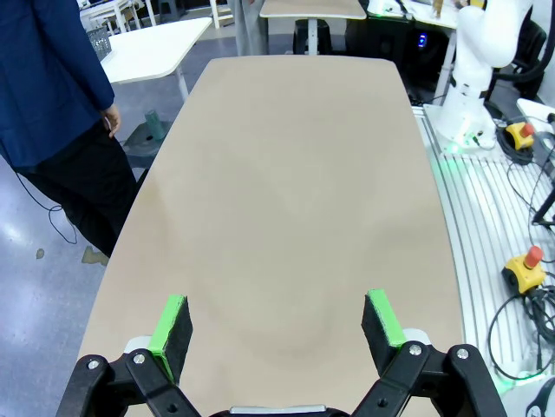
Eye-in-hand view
(1) the depth at the spot at pixel (288, 74)?
Solution: 84.3 centimetres.
(2) What's the z-distance of the spot at pixel (118, 290) from the camera?
Solution: 47.9 centimetres.
(3) Depth of the spot at pixel (133, 241) from the viewer?
Solution: 53.7 centimetres.
